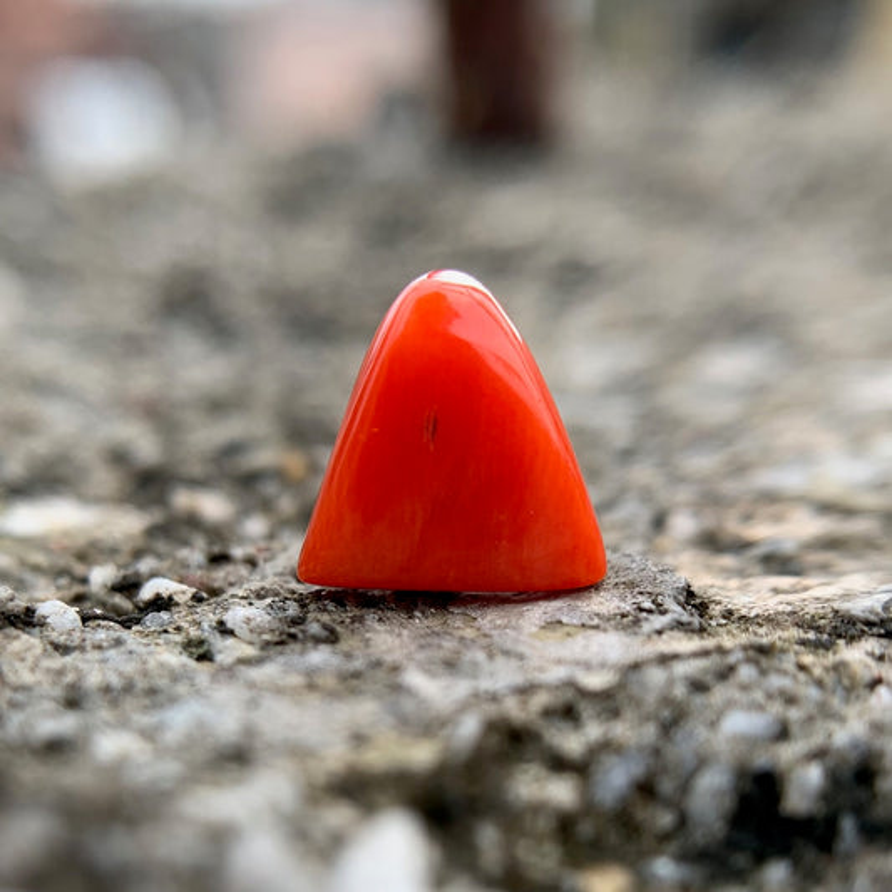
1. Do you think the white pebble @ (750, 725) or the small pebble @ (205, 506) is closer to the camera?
The white pebble.
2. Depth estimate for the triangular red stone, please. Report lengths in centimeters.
5.5cm.
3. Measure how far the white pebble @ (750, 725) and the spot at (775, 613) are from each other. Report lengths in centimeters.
0.8cm.
